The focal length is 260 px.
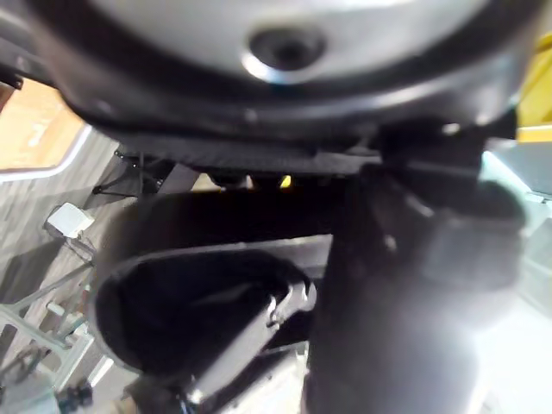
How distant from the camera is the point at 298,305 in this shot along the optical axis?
0.438ft

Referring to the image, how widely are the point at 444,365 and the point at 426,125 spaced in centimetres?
4.7

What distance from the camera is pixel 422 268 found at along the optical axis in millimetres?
48

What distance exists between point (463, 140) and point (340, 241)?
0.033 m

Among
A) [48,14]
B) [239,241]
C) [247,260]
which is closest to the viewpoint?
[48,14]

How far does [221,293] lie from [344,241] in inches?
3.08

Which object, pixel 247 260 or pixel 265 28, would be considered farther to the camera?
pixel 247 260

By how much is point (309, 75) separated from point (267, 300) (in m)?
0.097

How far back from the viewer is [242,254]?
10.8cm

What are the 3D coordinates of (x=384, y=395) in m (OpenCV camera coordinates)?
(0.019, 0.035, 0.052)

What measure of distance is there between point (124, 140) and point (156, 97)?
15 millimetres

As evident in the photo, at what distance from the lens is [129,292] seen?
10.9 cm

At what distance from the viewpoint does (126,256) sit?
8.6 centimetres

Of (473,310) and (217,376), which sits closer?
(473,310)

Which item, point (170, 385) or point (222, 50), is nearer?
point (222, 50)

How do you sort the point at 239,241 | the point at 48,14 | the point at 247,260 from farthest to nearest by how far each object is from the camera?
the point at 247,260 > the point at 239,241 > the point at 48,14

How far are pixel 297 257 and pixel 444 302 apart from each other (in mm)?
71

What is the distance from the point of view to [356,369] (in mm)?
55

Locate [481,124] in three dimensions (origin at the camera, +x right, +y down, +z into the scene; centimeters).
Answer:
(3.8, -1.9, 5.0)

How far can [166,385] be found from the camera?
0.115 meters

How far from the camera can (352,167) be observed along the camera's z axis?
0.201 feet

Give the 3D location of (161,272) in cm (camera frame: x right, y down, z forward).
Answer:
(-5.3, 2.1, 10.8)

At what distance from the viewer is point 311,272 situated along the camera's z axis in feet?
0.410
